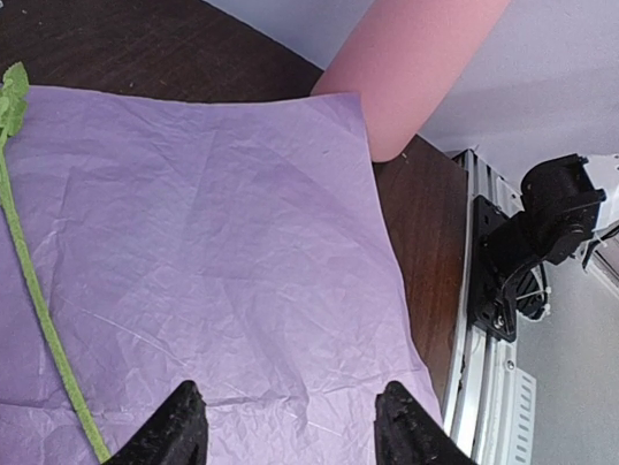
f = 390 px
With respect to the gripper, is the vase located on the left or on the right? right
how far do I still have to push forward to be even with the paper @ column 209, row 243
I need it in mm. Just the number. 173
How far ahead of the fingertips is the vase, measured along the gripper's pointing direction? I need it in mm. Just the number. 276
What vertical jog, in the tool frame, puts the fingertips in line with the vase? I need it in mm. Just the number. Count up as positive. 75
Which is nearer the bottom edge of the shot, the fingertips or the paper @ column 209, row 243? the fingertips
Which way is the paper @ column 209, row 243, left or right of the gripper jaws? left
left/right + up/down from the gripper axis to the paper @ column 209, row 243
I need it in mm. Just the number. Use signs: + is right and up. -58, -54
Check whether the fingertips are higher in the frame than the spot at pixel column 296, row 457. yes
